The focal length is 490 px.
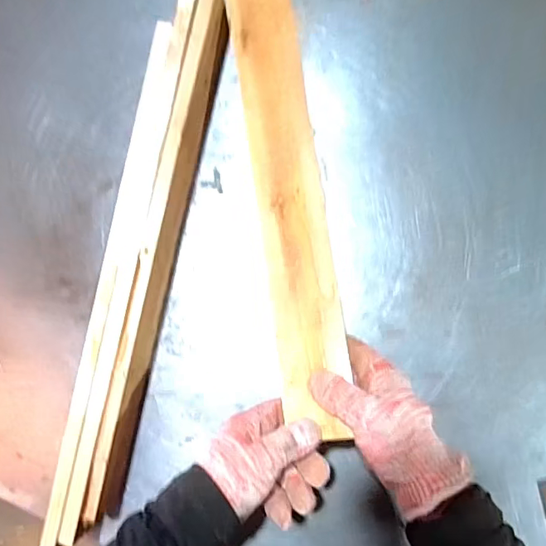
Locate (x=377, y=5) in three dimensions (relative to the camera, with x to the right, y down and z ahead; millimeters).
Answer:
(101, -254, 532)

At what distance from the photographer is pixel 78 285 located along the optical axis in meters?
0.508

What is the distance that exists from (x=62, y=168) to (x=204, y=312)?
209 mm

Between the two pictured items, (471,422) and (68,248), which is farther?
(68,248)

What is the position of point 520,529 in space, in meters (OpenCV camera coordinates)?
(0.236, 0.244, 0.440)

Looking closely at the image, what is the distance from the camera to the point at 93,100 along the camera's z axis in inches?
21.18

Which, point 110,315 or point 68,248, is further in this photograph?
point 68,248

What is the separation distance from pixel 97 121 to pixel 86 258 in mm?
141

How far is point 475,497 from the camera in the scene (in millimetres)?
337

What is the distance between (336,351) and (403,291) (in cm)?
12.9

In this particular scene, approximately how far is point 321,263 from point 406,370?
145 mm

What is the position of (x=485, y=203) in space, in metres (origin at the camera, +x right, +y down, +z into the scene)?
(0.205, -0.063, 0.500)

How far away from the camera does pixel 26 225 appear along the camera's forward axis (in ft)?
1.702

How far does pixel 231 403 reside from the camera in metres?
0.487

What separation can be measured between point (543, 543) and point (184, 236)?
459mm

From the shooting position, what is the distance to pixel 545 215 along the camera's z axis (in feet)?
1.632

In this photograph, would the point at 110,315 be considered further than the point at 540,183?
No

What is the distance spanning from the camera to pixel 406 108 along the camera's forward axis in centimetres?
52.1

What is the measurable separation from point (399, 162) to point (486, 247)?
11.9cm

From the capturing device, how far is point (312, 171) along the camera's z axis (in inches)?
17.73

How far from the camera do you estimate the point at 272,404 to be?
1.302 feet
